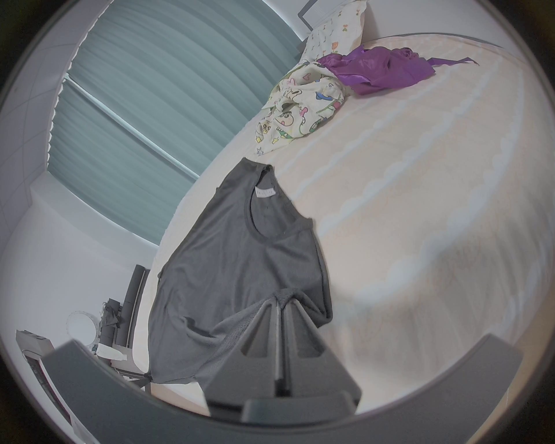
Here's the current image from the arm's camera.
estimated depth of the point at (299,234): 15.3 cm
direct distance the point at (389,292)–the point at (193,282): 33.2 cm
the point at (274,166)-the point at (272,116) closer to camera: the point at (274,166)
more distant of the point at (389,292) / the point at (157,144): the point at (157,144)
the point at (275,229) depth: 18.9 cm
point-to-point distance the point at (157,144)–the point at (275,229): 186.3 cm
the point at (193,282) z distance from camera: 27.9 cm
